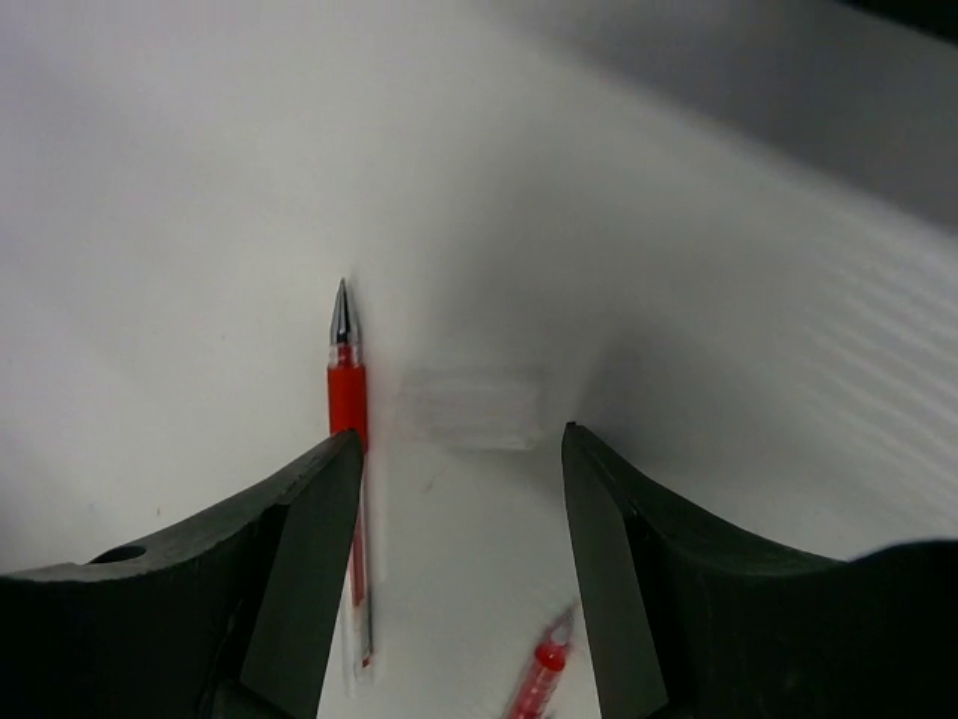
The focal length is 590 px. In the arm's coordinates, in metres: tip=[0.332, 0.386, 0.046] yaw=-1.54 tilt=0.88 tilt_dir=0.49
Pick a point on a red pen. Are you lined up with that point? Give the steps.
Red pen: at (348, 370)
Where the gripper would land if lowered straight down: (486, 429)
Offset right in the image: about -0.042 m
Offset up in the image: about 0.015 m
Image right, in the arm's axes = (cos(yaw), sin(yaw)) = (cos(-1.54), sin(-1.54)) = (0.031, -1.000)
Image up, in the arm's axes = (-sin(yaw), cos(yaw)) = (1.000, 0.031)
Move = offset right * image right + offset up * image up = -0.042 * (0.031, -1.000) + 0.015 * (1.000, 0.031) = (0.014, 0.042) m
New position = tip + move = (0.332, 0.386) + (0.014, 0.042) = (0.346, 0.428) m
Distance to move = sqrt(0.014^2 + 0.042^2) = 0.044 m
Lined up (within 0.02 m)? 0.044 >= 0.02, so no
